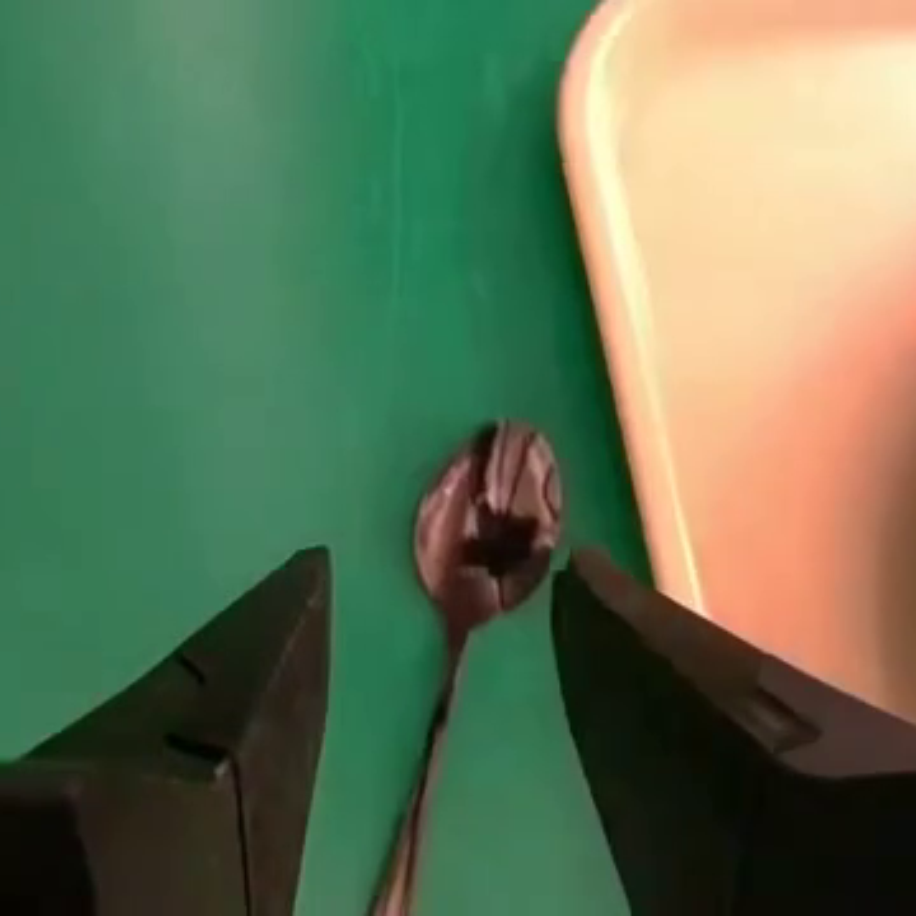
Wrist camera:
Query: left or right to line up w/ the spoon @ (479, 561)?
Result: right
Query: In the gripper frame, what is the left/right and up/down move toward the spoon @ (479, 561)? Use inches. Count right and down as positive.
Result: (0.6, 1.9)
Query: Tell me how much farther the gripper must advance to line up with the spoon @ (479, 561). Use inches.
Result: 3.9
